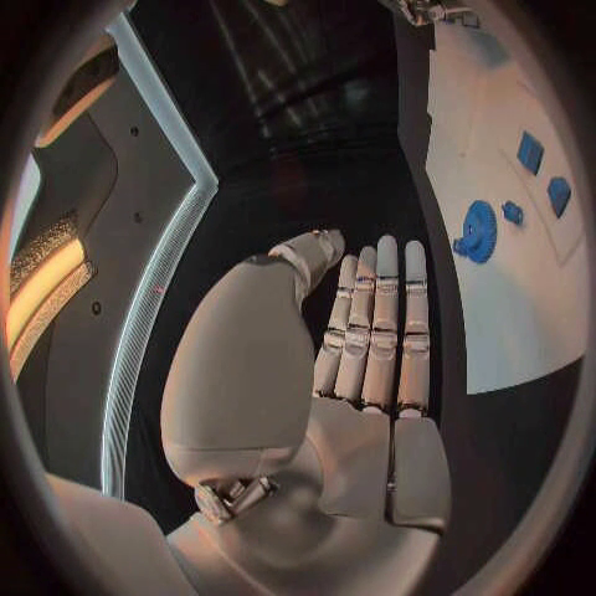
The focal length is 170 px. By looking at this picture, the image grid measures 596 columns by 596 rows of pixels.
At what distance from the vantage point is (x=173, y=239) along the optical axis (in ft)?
4.209

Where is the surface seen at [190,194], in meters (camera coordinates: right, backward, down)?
(-1.085, -1.349, -0.830)

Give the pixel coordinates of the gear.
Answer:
(476, 231)

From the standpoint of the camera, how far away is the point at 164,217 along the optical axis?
3.950ft

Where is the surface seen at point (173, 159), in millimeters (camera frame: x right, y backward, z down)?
(-1163, -1083, -1025)

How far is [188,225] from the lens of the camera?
1384 mm

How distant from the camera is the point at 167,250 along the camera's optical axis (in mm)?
1253

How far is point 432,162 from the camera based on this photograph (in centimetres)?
22.7

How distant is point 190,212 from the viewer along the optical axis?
1378 mm

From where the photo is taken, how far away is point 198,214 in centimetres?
144.4

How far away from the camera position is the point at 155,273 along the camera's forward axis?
119.3 centimetres
